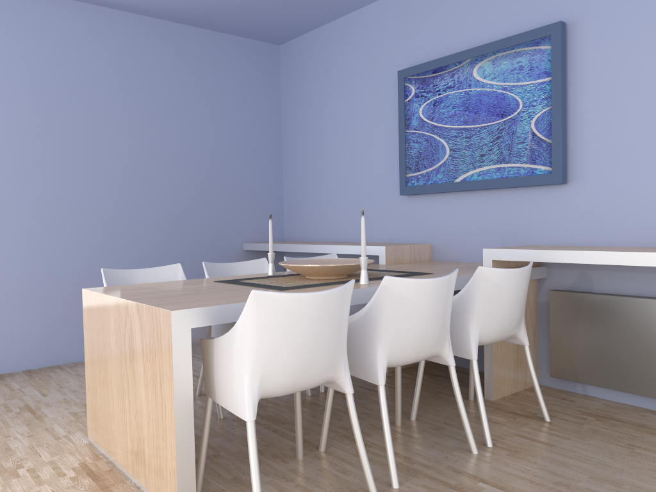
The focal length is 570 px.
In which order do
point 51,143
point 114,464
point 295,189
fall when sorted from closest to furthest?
point 114,464, point 51,143, point 295,189

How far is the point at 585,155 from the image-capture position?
3149 mm

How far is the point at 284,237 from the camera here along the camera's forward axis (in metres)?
5.45

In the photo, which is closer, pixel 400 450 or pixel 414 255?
pixel 400 450

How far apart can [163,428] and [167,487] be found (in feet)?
0.68

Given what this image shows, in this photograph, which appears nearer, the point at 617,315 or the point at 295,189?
the point at 617,315

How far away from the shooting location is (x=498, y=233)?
3.60 meters

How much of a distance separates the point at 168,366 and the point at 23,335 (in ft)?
8.82

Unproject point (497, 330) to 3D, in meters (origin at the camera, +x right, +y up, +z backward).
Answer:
(0.79, -0.39, -2.65)

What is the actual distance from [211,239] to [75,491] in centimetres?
297

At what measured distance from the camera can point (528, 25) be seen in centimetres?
338

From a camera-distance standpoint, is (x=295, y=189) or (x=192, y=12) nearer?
(x=192, y=12)

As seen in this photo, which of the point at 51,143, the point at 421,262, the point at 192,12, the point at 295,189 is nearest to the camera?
the point at 421,262

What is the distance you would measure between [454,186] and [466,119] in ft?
1.43

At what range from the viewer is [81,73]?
168 inches

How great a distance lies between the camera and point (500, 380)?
10.4 feet

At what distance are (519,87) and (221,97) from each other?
2.67 m

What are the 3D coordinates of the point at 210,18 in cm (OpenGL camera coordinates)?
(-96, 186, -464)

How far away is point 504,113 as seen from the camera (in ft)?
11.3

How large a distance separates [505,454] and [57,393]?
2617 mm

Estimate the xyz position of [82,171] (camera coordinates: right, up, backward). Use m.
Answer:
(-1.85, 0.56, -4.28)

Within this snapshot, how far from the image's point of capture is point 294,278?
2.89 meters

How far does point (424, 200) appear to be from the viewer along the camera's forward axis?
4.07 metres
